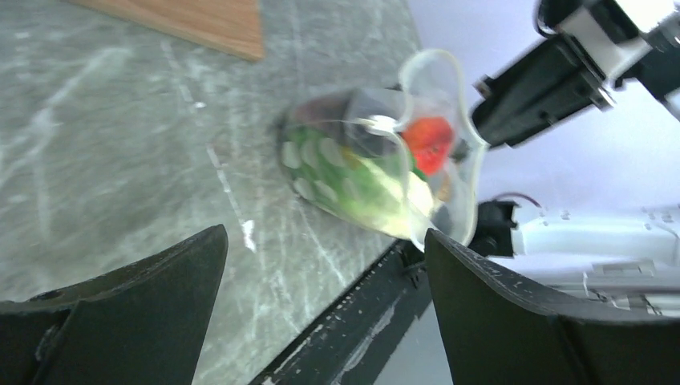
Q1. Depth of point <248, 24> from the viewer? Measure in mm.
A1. 375 millimeters

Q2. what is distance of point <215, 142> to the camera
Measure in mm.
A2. 334 millimeters

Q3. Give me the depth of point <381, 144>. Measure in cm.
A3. 25.4 centimeters

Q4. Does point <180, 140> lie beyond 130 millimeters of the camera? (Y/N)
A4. Y

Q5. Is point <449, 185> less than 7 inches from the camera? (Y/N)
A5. N

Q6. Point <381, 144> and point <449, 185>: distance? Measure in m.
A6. 0.101 meters

